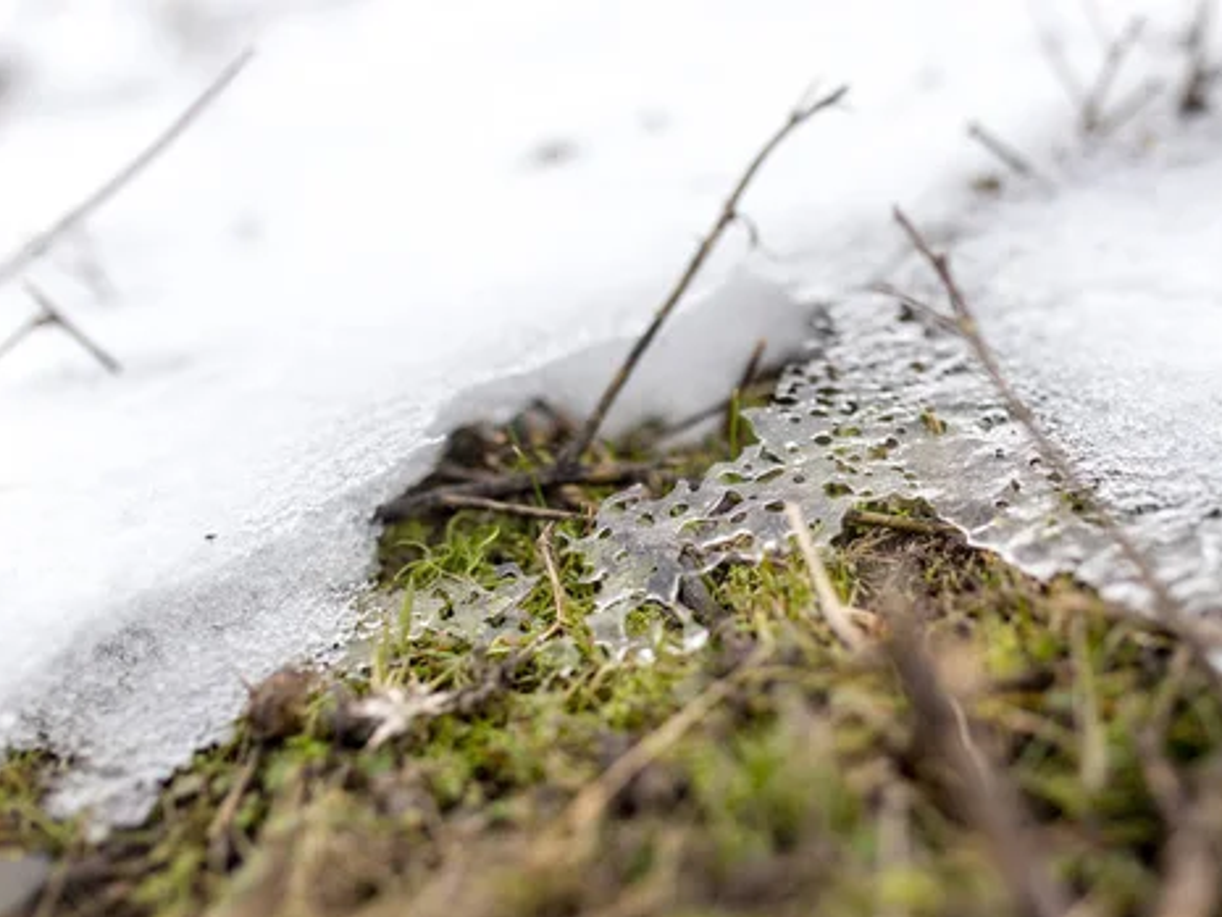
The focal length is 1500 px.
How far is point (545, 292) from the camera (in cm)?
39.4
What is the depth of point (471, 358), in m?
0.367
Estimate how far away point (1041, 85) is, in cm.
46.0
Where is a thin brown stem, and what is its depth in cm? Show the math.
Pixel: (689, 277)
Endpoints: (558, 466), (839, 88)
Apparent size = √((839 - 558)² + (466 - 88)²) = 471 px
Physical size ≈ 10.5 cm
Distance from the camera = focal length · physical size / apparent size = 1500 · 10.5 / 471 = 33.4 cm
